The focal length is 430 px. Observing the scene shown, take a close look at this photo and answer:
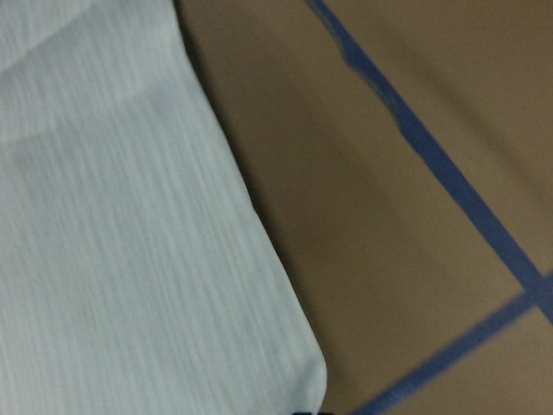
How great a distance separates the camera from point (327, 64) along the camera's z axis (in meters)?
0.196

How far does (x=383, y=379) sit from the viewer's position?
0.211 meters

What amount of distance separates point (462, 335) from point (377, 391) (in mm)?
49

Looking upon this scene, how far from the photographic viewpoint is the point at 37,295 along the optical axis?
217 millimetres

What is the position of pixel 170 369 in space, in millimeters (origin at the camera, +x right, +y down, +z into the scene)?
(-53, 81, 218)

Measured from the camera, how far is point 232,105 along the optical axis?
0.659 ft

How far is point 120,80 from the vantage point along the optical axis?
20.7 cm

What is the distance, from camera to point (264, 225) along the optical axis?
20.6 centimetres

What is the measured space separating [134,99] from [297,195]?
90mm

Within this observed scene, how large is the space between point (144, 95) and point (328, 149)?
0.091m

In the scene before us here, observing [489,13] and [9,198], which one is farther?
[9,198]

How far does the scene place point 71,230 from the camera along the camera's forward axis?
212 mm

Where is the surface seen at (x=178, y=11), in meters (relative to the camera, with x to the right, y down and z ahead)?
(-0.045, -0.090, 0.199)

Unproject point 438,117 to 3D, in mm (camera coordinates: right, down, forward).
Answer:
(73, -40, 196)

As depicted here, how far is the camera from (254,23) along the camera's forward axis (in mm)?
197

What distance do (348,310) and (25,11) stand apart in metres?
0.210

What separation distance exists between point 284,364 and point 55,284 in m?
0.120

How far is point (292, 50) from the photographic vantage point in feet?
0.645

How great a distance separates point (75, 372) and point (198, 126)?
0.140 metres
